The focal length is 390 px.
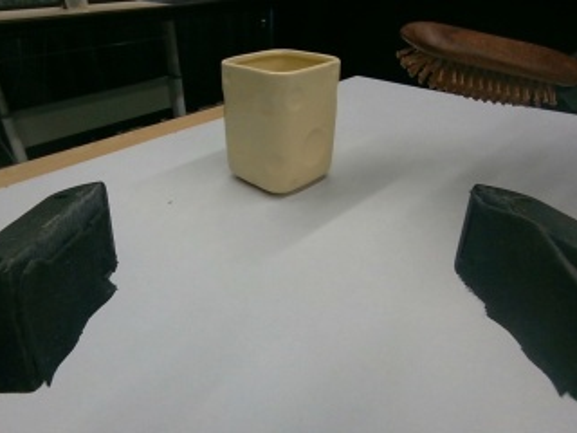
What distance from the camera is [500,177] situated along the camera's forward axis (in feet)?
1.31

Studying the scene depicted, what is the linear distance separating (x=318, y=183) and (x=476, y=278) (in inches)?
11.64

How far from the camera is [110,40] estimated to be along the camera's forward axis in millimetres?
1855

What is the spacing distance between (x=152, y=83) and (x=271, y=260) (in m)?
1.73

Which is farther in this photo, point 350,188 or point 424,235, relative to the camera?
point 350,188

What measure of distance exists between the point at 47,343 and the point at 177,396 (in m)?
0.14

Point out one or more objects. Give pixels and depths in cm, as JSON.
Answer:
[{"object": "brush", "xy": [491, 62], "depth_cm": 30.2}, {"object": "cup", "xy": [282, 118], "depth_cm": 31.2}]

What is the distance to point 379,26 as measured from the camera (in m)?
1.04

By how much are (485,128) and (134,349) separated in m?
0.48

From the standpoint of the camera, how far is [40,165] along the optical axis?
0.45 meters

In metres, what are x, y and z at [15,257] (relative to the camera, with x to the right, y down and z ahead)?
(-0.046, 0.007, 0.062)

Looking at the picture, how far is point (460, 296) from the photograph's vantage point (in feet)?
0.85

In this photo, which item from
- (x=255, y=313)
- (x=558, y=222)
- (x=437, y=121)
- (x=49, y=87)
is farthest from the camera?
(x=49, y=87)

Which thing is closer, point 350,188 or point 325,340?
point 325,340

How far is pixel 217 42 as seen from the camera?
2334 millimetres

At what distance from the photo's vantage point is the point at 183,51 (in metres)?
2.22

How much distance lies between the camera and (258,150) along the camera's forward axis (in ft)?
1.11

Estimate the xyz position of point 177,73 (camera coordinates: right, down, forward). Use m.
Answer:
(-0.517, -0.667, 1.783)
